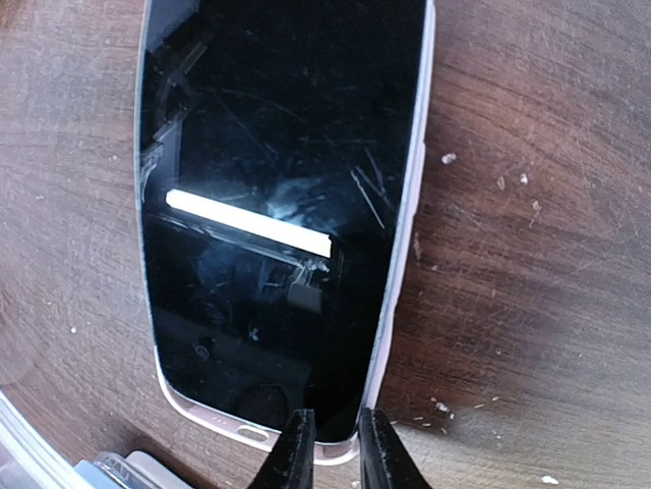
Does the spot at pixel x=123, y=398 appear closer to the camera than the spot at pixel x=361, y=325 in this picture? No
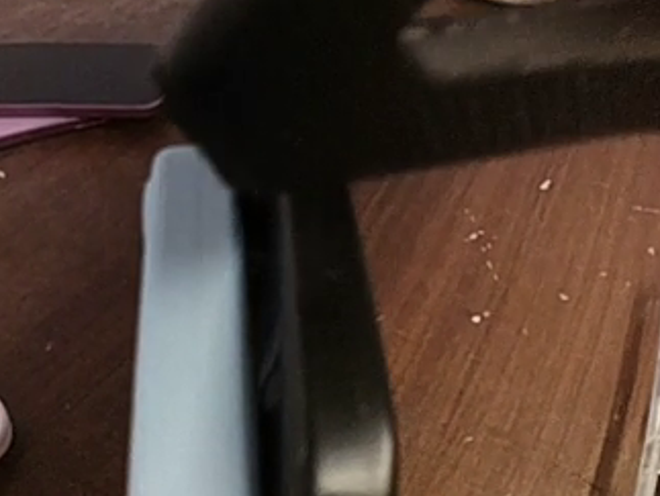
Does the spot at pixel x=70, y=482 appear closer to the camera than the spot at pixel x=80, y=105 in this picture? Yes
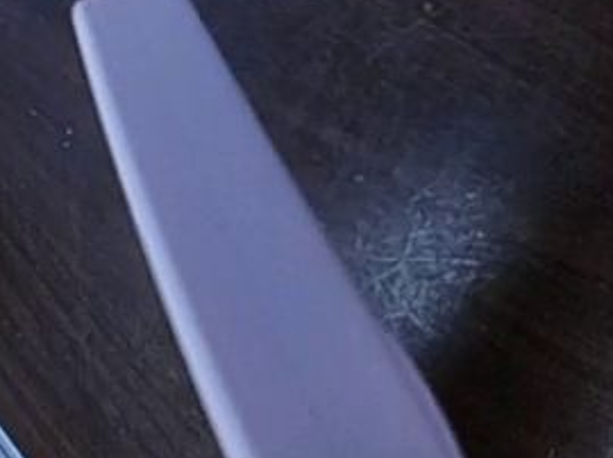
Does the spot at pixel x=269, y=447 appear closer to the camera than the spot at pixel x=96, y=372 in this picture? Yes
